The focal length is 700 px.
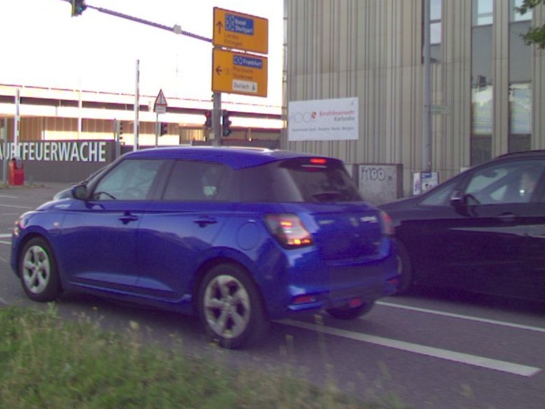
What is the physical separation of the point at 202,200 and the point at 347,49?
22903mm

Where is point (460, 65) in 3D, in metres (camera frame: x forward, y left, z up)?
(24.50, -6.58, 4.72)

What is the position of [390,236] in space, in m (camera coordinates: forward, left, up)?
(5.78, -0.95, -0.24)

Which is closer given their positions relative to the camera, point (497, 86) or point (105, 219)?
point (105, 219)

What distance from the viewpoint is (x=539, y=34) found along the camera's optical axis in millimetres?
18466

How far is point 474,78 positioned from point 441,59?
1.36 metres

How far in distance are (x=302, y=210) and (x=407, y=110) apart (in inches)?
854

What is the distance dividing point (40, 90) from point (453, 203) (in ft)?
190

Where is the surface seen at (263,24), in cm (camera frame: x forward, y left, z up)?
(2277, 30, 575)

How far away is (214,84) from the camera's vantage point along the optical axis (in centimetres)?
2138

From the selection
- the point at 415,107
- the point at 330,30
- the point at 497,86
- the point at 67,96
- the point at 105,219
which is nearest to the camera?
the point at 105,219

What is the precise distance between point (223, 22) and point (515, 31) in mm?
8565

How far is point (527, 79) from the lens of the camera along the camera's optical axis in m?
23.1

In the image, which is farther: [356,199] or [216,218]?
[356,199]

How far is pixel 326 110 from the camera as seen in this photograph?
28.0 metres

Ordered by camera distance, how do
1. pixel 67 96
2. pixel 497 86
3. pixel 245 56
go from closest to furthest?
pixel 245 56 < pixel 497 86 < pixel 67 96

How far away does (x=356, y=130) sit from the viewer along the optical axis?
27.2 m

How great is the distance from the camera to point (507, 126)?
2358cm

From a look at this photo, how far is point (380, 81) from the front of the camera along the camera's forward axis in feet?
87.0

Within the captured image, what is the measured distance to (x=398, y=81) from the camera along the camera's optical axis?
85.5ft

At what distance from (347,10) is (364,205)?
75.9 feet

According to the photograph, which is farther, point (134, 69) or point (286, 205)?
point (134, 69)

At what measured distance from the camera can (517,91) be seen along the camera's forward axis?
2347 cm
